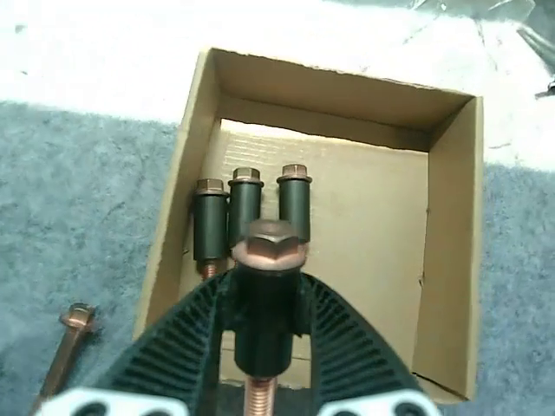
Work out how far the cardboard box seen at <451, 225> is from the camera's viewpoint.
Around 21.2 centimetres.
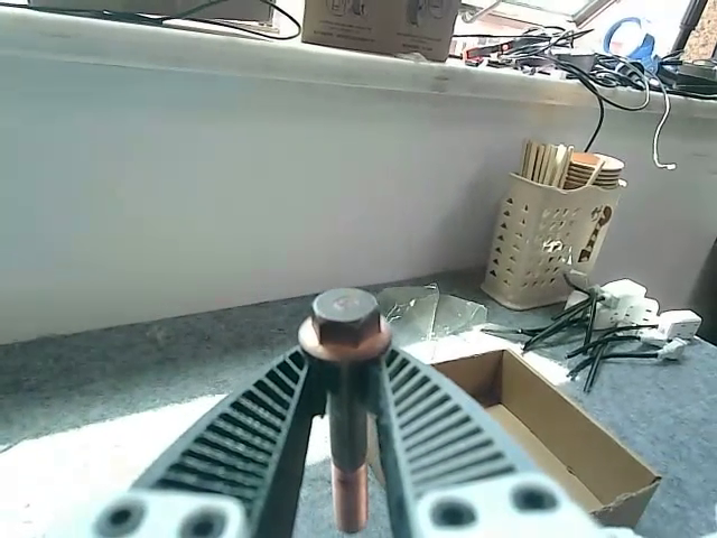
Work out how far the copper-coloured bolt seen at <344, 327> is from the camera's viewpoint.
Around 10.5 centimetres.
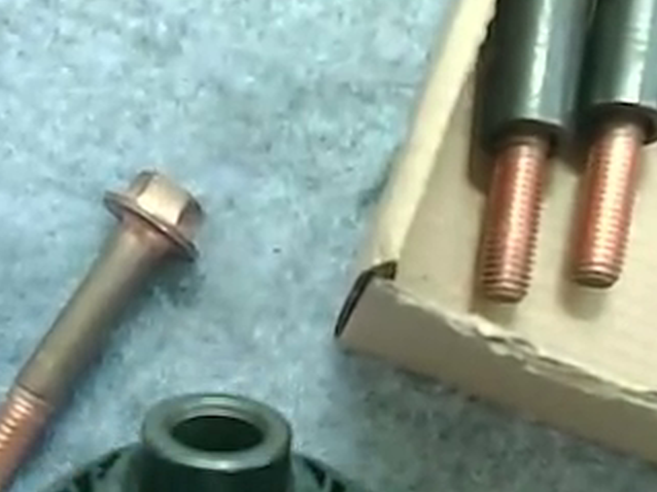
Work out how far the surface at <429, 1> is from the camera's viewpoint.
Around 20.1 centimetres.
